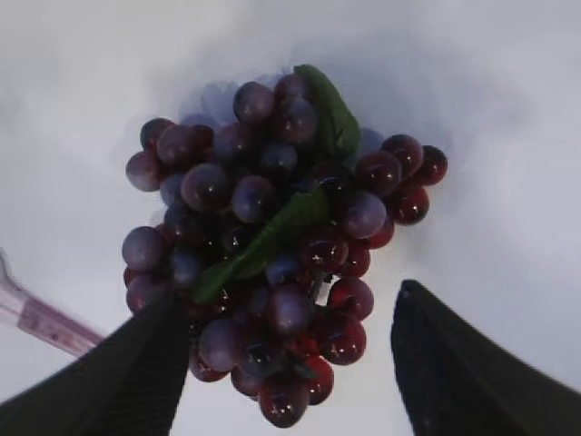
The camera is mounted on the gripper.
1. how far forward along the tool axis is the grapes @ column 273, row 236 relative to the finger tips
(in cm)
Roughly 4 centimeters ahead of the tips.
